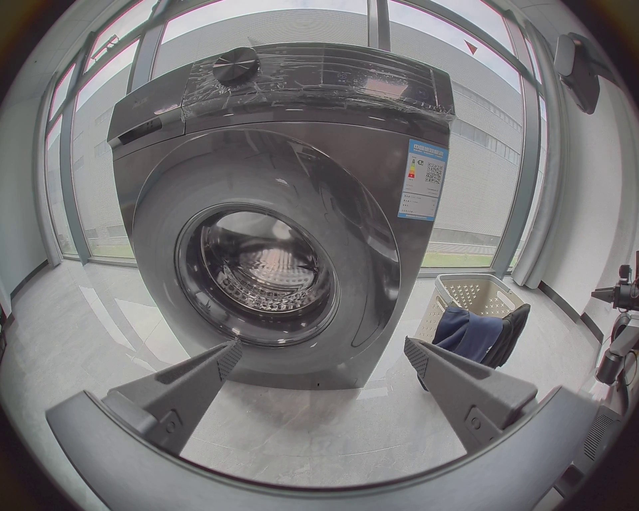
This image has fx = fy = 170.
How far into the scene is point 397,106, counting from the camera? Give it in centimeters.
15.8 centimetres
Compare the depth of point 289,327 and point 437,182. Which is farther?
point 289,327
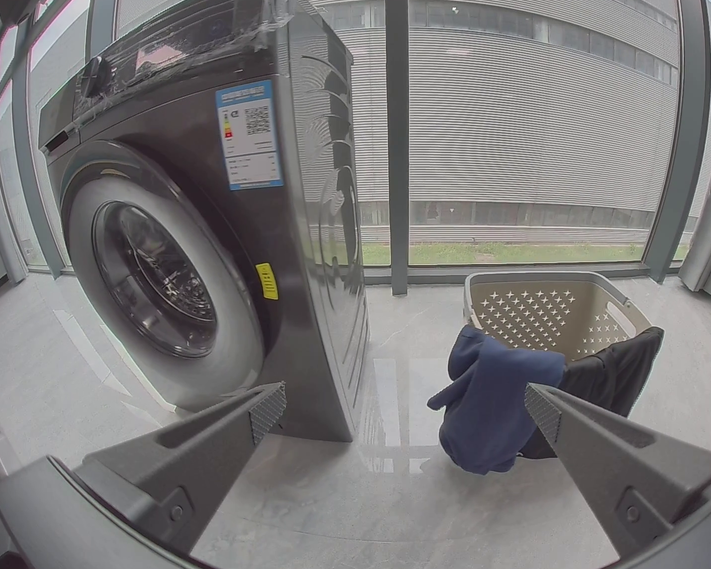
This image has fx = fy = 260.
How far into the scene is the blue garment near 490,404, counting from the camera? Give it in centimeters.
35.1 centimetres
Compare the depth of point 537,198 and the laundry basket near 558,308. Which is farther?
point 537,198
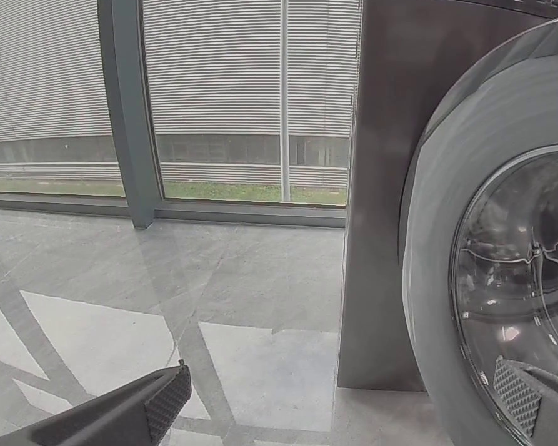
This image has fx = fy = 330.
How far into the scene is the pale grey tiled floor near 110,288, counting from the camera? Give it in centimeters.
98.6 centimetres
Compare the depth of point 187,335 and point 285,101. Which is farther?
point 285,101
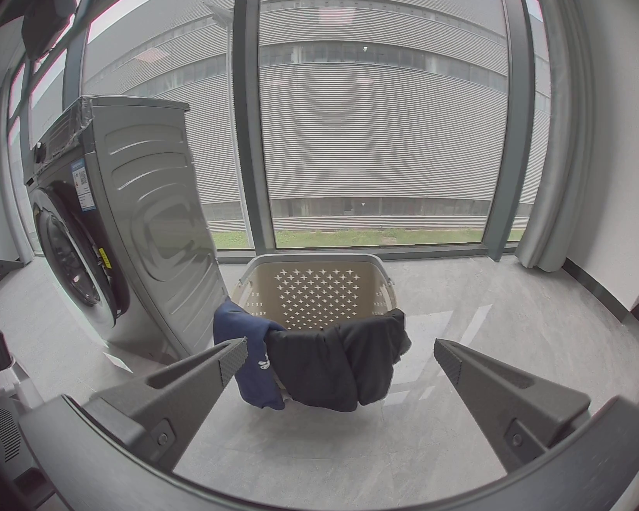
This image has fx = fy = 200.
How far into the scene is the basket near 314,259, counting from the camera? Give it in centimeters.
58.9 centimetres
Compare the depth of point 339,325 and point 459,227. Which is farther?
point 459,227
